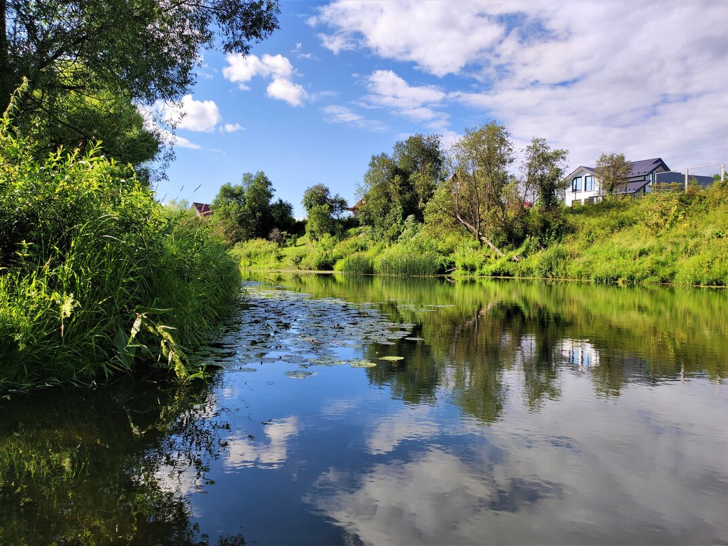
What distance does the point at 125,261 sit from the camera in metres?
4.58

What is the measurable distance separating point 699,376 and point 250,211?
187 ft

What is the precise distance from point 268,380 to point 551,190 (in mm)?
32491

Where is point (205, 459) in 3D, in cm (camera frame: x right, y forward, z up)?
(-94, 268, -110)

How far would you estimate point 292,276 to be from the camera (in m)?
31.5

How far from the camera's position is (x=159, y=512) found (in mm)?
2115

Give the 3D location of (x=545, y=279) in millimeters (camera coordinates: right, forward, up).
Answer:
(10700, 26695, -362)

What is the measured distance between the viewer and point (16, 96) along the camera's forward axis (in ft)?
21.7

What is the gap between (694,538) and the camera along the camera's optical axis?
200 centimetres

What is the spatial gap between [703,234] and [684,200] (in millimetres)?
5506

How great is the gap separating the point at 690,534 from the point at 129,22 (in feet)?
35.9

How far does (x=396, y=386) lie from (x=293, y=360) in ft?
5.11

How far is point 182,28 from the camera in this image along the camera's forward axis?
10.8 m

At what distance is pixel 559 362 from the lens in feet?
17.8

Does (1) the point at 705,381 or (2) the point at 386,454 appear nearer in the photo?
(2) the point at 386,454

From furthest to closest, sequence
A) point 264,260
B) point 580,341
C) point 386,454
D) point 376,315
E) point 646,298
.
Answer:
point 264,260 > point 646,298 > point 376,315 > point 580,341 > point 386,454

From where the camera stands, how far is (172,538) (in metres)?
1.93

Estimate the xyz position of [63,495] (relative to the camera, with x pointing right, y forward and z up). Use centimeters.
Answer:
(-148, 223, -109)

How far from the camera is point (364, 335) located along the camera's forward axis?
23.8 ft

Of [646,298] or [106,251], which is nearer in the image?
[106,251]

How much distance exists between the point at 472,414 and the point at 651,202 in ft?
105

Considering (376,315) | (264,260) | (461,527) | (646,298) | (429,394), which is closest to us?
(461,527)

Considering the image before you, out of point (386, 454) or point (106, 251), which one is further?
point (106, 251)
